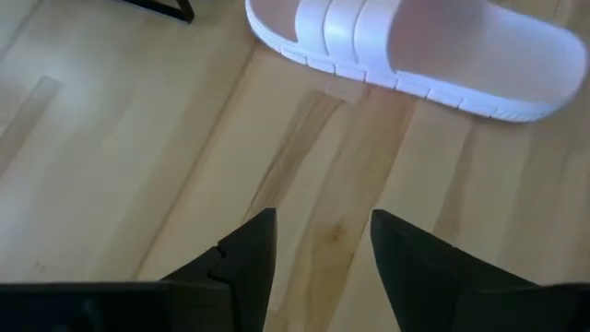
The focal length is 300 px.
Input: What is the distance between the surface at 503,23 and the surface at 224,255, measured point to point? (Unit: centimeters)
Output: I'd say 27.9 centimeters.
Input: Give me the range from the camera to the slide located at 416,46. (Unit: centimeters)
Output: Roughly 23.4 centimeters from the viewpoint.
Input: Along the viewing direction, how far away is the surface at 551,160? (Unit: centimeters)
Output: Depth: 22.9 centimeters.
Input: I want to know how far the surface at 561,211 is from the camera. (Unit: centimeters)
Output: Estimated at 22.1 centimeters.
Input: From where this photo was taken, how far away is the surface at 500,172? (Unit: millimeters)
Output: Around 228 millimeters.
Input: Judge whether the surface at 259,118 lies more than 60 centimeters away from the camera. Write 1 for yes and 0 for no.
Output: 0
